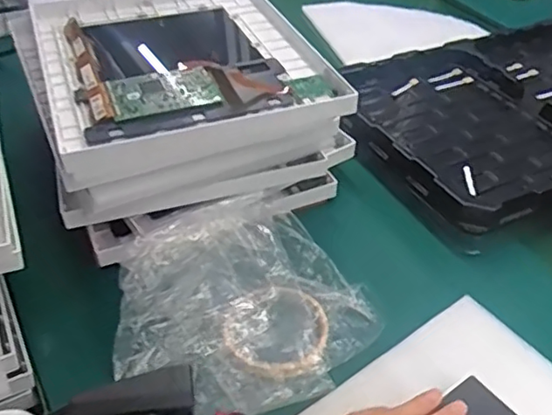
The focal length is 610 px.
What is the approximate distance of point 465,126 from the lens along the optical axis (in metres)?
0.710

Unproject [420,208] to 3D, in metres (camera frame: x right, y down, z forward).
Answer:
(0.148, 0.001, 0.617)

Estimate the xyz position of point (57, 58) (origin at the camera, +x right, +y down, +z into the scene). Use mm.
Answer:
(-214, -146, 604)

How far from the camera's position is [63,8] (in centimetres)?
66.0

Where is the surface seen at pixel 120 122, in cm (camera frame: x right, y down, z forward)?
(-12.9, -7.1, 51.1)

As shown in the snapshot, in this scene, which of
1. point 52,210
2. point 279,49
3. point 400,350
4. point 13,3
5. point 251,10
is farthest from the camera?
point 13,3

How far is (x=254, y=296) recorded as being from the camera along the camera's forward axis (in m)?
0.525

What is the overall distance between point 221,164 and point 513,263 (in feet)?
0.966

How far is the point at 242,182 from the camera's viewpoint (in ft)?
1.902

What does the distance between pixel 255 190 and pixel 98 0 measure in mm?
291

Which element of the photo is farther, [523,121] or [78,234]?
[523,121]

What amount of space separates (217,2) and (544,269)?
0.469m

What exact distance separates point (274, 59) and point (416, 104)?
0.772 feet

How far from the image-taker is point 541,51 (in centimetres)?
87.0

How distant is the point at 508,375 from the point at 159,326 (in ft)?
0.921

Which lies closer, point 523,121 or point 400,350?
point 400,350

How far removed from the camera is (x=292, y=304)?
0.521 meters

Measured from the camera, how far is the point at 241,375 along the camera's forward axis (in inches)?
18.86

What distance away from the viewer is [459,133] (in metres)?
0.697

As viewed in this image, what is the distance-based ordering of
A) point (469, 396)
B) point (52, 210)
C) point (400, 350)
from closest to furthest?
point (469, 396) < point (400, 350) < point (52, 210)

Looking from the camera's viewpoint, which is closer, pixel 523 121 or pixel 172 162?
pixel 172 162

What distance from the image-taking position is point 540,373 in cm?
48.0

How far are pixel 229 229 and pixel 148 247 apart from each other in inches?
2.90
